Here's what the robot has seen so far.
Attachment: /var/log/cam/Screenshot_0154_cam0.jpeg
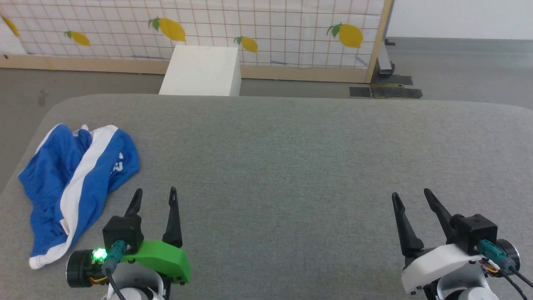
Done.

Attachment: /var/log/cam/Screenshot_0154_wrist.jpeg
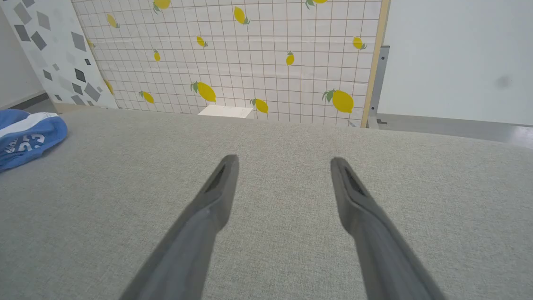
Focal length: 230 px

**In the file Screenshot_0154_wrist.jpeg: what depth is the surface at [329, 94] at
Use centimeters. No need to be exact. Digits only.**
87

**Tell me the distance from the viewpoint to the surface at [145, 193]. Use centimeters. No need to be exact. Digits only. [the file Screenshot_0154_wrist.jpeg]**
30

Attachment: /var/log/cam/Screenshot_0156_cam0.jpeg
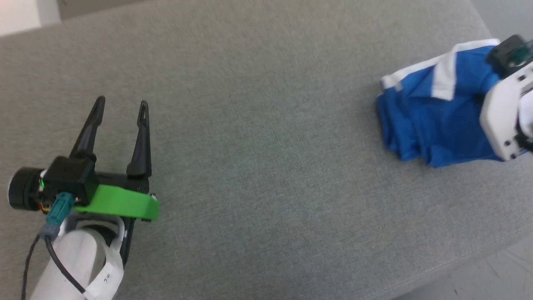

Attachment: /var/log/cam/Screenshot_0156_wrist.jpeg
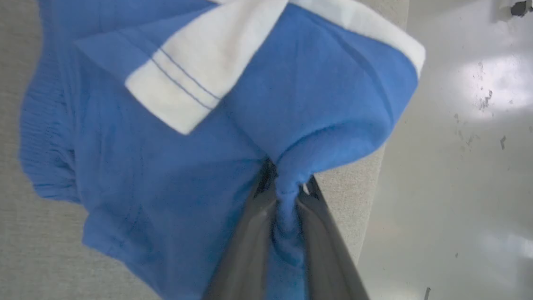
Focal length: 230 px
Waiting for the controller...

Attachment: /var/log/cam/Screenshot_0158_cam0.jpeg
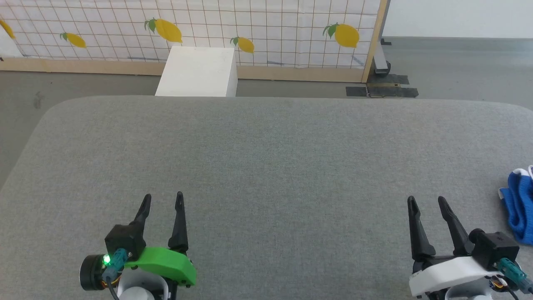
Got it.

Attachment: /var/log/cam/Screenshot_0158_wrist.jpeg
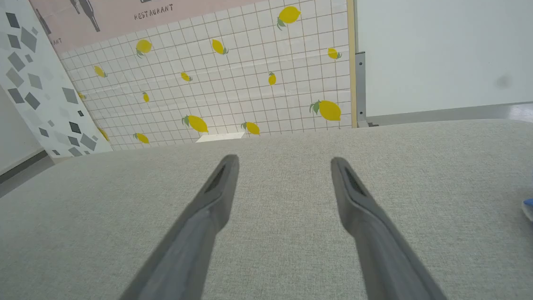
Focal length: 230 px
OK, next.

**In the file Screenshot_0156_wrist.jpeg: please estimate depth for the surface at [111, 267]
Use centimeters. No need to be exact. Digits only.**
15

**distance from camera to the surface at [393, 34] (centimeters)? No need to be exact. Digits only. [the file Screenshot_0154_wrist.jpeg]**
84

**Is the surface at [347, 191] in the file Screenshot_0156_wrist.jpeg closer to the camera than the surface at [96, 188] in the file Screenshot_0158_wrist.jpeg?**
Yep

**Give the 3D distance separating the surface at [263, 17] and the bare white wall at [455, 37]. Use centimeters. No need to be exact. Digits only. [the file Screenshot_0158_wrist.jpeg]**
72

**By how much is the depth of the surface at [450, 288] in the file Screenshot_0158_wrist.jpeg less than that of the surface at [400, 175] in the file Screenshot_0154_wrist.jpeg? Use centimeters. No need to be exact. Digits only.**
13

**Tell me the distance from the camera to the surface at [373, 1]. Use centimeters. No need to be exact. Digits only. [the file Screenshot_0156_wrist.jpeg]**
22

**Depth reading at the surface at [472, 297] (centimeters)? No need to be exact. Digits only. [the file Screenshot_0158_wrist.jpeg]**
16

